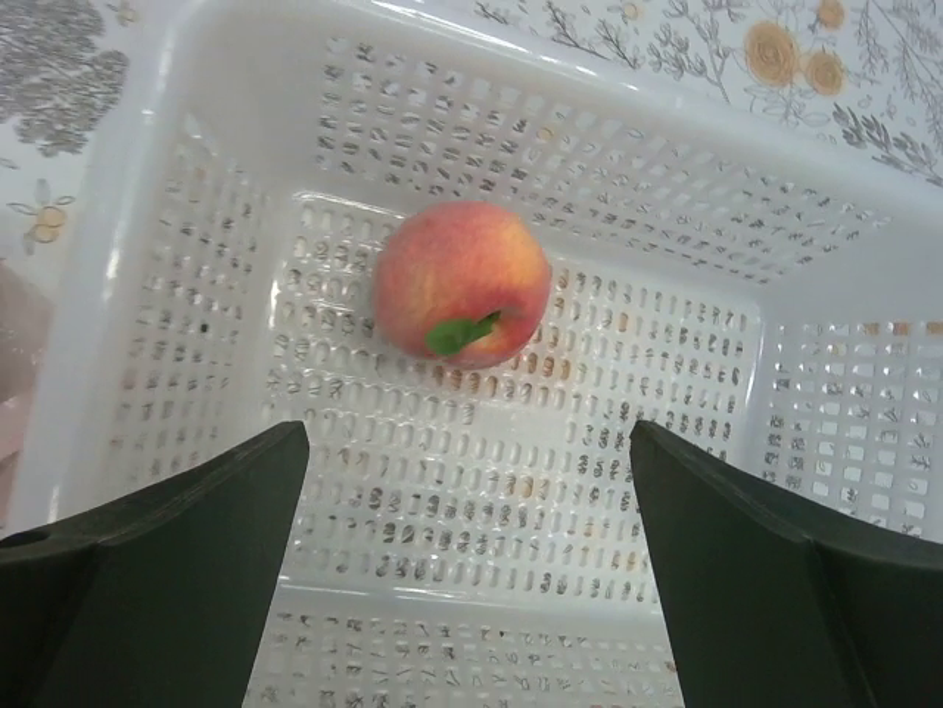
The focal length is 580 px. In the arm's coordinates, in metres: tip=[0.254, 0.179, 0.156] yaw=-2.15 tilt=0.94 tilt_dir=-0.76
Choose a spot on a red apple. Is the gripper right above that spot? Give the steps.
Red apple: pixel (463, 272)
Where the gripper would land: (401, 412)
Error right in the picture ≈ 0.015 m
Error up in the picture ≈ 0.056 m
Picture right, in the arm's axes = (cos(yaw), sin(yaw)) = (cos(-2.15), sin(-2.15)) = (-0.547, -0.837)
Picture up, in the arm's axes = (-sin(yaw), cos(yaw)) = (0.837, -0.547)
Move = error right × picture right + error up × picture up = 0.015 × (-0.547, -0.837) + 0.056 × (0.837, -0.547) = (0.039, -0.043) m
New position = tip + move = (0.254, 0.179) + (0.039, -0.043) = (0.293, 0.136) m
Length of the move = √(0.039² + (-0.043)²) = 0.058 m
Lined up (within 0.02 m)? 0.058 ≥ 0.02, so no
